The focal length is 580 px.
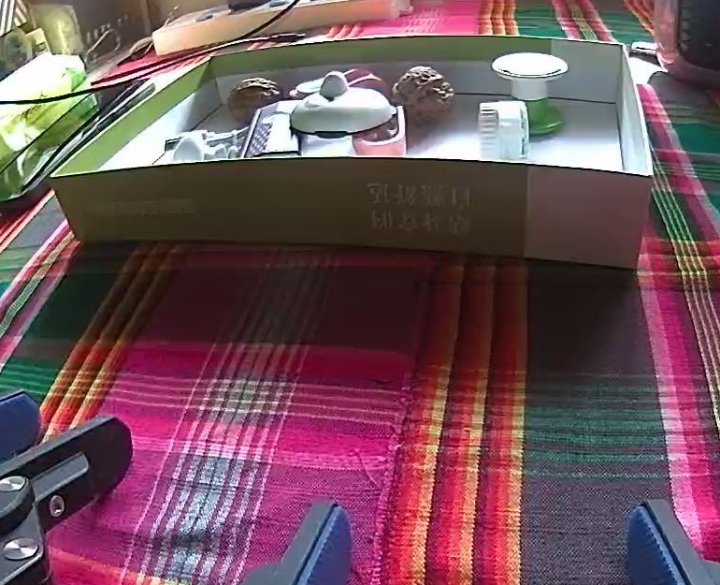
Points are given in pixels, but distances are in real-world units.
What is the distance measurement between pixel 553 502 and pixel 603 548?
0.016 meters

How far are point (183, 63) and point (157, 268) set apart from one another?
0.345 metres

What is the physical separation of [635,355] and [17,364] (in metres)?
0.218

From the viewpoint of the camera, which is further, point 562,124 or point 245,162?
point 562,124

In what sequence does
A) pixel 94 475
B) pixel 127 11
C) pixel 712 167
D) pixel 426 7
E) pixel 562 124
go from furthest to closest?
1. pixel 127 11
2. pixel 426 7
3. pixel 562 124
4. pixel 712 167
5. pixel 94 475

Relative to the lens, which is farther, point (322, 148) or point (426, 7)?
point (426, 7)

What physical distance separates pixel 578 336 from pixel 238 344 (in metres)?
0.103

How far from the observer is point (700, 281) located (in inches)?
6.40

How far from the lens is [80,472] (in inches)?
4.79

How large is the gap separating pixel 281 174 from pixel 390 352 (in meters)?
0.072

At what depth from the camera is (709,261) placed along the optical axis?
0.555ft

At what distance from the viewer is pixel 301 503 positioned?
13.0 cm

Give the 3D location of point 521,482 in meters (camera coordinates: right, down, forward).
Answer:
(0.036, 0.044, 0.124)

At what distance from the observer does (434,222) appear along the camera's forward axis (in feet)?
0.603

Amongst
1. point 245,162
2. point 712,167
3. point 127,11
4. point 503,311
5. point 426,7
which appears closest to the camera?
point 503,311

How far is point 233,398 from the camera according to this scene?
16.0 centimetres

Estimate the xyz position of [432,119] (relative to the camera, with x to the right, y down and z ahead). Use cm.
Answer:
(3.3, -8.6, 27.6)

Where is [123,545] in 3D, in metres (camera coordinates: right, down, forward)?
(-0.064, 0.061, 0.129)

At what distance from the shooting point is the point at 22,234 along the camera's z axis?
0.924 ft

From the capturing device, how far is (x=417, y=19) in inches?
18.30

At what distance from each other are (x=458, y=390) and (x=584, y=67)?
202 millimetres

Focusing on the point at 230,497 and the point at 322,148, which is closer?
the point at 230,497

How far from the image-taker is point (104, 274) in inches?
8.89
